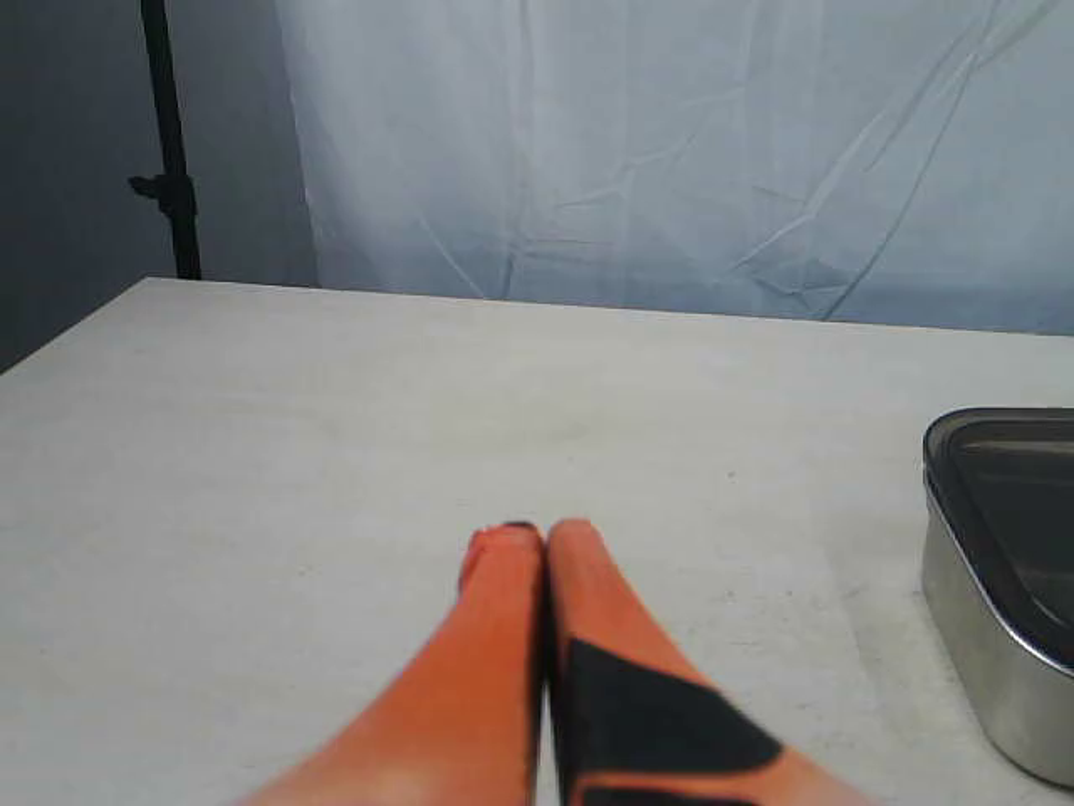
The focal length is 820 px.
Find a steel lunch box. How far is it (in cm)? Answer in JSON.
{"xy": [989, 674], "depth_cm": 32.2}
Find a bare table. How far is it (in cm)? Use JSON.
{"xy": [301, 504], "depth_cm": 45.3}
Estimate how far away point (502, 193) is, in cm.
73.1
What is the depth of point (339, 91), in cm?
70.4
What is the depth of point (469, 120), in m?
0.70
